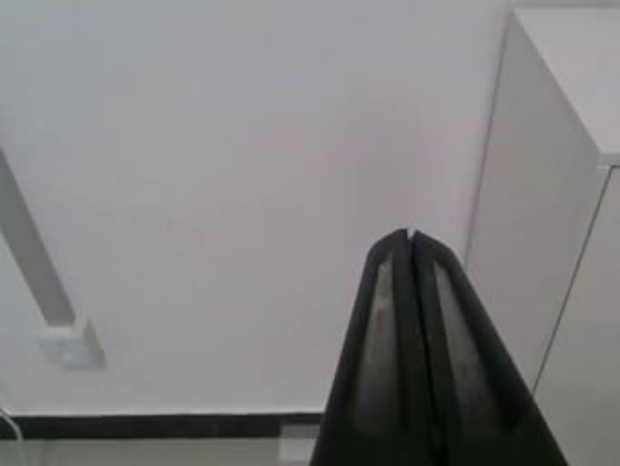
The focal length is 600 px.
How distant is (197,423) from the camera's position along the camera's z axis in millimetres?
888

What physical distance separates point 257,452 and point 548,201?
0.657 meters

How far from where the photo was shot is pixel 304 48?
0.533m

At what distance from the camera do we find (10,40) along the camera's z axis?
1.769 ft

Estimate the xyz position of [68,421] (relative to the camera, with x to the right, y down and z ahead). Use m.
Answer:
(-0.356, 0.279, 0.894)

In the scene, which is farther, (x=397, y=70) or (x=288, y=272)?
(x=288, y=272)

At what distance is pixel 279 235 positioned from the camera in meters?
0.663

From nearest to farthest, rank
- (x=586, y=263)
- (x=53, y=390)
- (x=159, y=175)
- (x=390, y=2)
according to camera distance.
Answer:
(x=586, y=263), (x=390, y=2), (x=159, y=175), (x=53, y=390)

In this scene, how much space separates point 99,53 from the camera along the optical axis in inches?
21.34

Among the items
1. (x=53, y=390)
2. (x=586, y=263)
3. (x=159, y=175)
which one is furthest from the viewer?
(x=53, y=390)

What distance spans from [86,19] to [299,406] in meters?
0.579

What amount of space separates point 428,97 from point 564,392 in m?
0.287

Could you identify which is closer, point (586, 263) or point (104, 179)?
point (586, 263)

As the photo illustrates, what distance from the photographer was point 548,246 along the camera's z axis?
1.314 ft

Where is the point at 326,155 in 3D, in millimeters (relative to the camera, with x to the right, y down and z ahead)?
(17, -76, 597)

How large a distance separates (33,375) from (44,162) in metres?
0.365

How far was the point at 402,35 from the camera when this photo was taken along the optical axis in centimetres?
52.3

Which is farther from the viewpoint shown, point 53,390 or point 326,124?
point 53,390

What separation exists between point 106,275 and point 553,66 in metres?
0.530

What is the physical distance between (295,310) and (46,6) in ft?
1.338

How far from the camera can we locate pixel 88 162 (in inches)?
24.12

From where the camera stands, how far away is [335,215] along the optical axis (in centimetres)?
64.3

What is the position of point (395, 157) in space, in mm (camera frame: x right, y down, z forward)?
(86, -74, 594)
